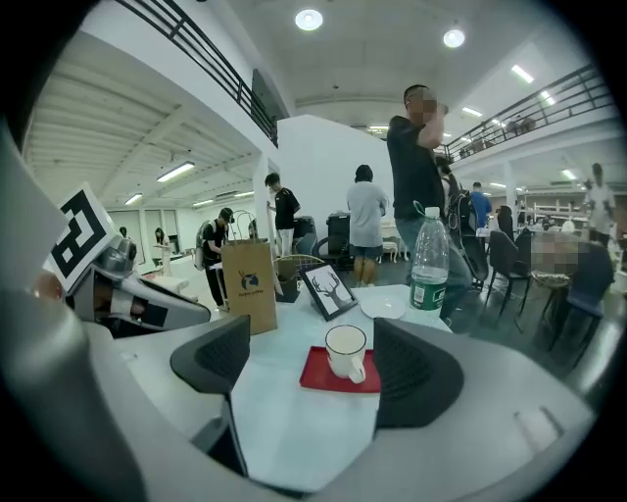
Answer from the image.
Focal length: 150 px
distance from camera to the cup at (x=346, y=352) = 0.2 metres
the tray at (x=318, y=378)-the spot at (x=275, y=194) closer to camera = the tray at (x=318, y=378)
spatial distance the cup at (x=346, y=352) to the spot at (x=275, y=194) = 2.3 metres
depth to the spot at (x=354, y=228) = 1.7 metres
